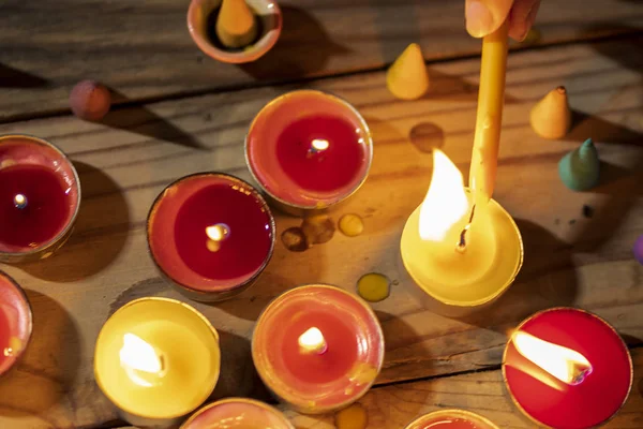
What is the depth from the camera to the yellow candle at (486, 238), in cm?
56.8
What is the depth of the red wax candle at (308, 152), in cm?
58.4
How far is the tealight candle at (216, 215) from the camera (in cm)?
57.2
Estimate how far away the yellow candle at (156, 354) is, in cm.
56.0
